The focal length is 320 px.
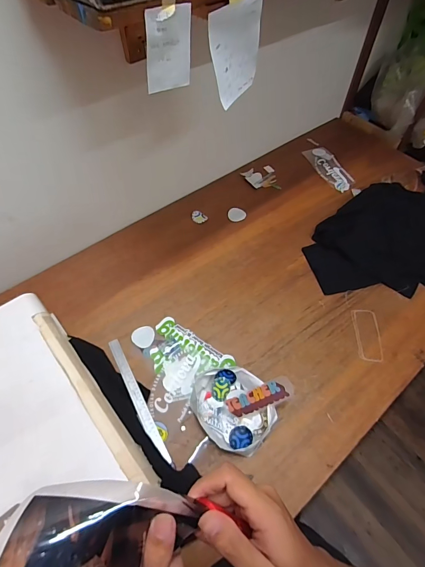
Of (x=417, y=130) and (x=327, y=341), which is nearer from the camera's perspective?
(x=327, y=341)

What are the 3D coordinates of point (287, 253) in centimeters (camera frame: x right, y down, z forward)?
(24.0, -9.6, 104.3)

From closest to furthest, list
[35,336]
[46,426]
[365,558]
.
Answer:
[46,426], [35,336], [365,558]

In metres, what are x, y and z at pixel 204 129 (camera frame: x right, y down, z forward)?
(-0.027, -0.511, 1.081)

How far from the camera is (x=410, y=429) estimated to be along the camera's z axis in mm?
1525

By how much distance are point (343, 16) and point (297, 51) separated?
0.628ft

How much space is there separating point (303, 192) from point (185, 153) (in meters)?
0.455

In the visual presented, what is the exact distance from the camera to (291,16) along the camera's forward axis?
1257 mm

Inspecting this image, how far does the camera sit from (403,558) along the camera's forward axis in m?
1.259

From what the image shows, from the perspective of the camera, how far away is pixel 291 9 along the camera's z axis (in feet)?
4.067

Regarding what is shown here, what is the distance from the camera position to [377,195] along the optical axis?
1.193 m

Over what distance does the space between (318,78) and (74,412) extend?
1.457m

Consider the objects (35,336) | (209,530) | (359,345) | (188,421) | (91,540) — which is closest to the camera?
(91,540)

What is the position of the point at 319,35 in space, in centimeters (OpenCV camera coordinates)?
(40.1, -92.7, 121.5)

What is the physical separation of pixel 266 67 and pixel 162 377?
1.135 metres

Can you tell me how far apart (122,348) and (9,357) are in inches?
10.39

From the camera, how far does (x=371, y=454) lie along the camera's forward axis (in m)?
1.444

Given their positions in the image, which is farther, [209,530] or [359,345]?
[359,345]

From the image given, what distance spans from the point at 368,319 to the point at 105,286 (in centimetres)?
77.1

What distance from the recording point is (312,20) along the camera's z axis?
1.228 m

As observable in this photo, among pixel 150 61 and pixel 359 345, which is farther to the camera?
pixel 359 345

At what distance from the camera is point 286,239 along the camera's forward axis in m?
1.077

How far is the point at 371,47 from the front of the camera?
51.59 inches
